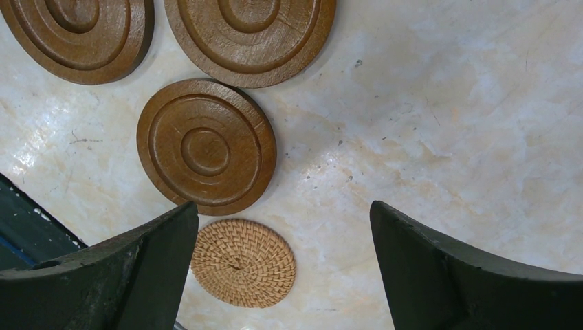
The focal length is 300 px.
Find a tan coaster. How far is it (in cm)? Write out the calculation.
Location: (251, 41)
Edges: (180, 44), (323, 44)
Size in the image = 323 - 180 = 143 px
Real size ≈ 9.5 cm
Depth = focal length * real size / size in the image = 300 * 9.5 / 143 = 19.9 cm
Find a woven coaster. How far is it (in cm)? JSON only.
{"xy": [243, 261], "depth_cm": 26.8}
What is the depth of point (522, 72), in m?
0.187
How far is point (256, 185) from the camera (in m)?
0.231
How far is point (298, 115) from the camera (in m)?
0.217
